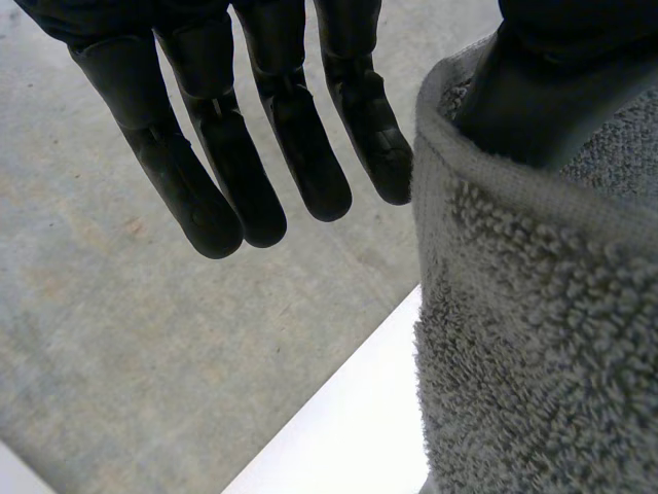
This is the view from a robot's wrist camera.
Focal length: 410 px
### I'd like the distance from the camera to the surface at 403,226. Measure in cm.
80.1 centimetres

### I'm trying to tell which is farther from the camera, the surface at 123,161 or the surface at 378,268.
the surface at 378,268

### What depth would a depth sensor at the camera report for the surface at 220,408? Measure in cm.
65.2 centimetres

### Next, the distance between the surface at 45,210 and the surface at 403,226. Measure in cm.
60.8 centimetres

